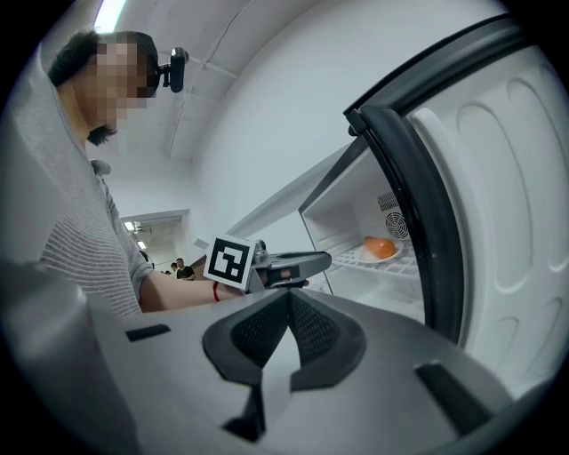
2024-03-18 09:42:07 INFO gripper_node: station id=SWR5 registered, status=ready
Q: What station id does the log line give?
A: SWR5
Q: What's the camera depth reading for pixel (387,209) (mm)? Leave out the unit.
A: 348
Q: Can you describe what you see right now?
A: I see a person with a head-mounted camera holding a gripper device beside an open fridge, which has an orange item on a white plate inside.
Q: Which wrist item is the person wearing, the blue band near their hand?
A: A band, but it's red.
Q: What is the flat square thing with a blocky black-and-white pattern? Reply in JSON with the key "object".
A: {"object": "fiducial marker"}
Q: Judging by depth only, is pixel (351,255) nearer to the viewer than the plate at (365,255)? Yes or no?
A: no
